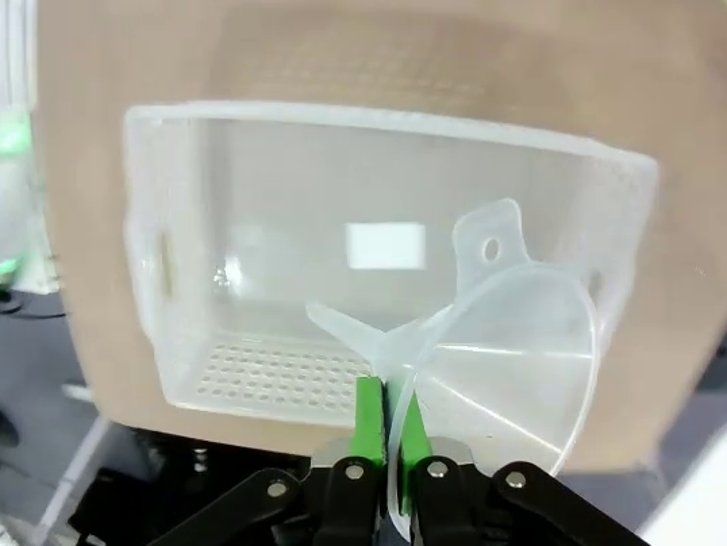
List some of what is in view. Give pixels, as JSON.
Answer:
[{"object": "clear funnel", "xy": [520, 345]}]

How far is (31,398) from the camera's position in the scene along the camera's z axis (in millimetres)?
1746

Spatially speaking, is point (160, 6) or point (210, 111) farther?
point (160, 6)

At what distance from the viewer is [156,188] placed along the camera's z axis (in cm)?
26.8

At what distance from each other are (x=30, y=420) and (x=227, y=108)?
2.306 m

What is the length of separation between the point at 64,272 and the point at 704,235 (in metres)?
0.533

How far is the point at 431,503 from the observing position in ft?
0.292

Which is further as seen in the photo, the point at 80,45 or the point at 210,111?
the point at 80,45

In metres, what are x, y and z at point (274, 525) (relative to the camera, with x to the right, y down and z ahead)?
(-0.018, 0.051, 0.089)

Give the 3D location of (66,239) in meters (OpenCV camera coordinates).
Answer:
(-0.248, -0.029, 0.358)

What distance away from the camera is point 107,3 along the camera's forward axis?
266 mm

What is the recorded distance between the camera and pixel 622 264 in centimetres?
25.9

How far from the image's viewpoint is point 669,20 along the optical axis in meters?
0.243

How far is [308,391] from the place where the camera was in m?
0.351

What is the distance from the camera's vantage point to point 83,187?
33.4cm

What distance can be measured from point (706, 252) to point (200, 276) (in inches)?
15.84

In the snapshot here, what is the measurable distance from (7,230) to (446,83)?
0.493 m
